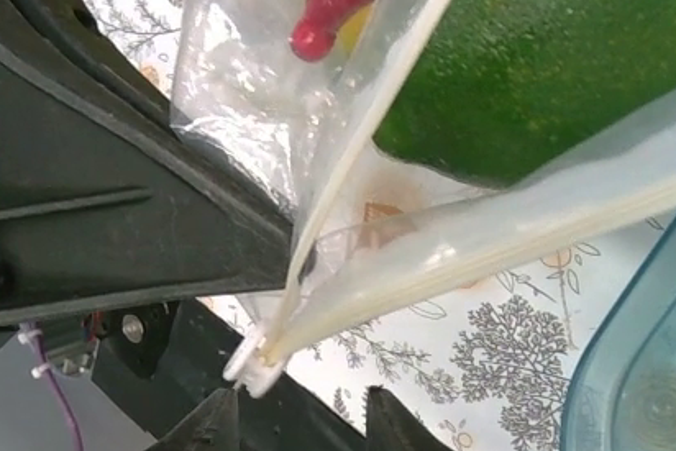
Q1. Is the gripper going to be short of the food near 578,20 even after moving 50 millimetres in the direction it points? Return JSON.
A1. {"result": false}

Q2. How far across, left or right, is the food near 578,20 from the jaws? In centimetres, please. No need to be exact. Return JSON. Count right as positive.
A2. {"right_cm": 5}

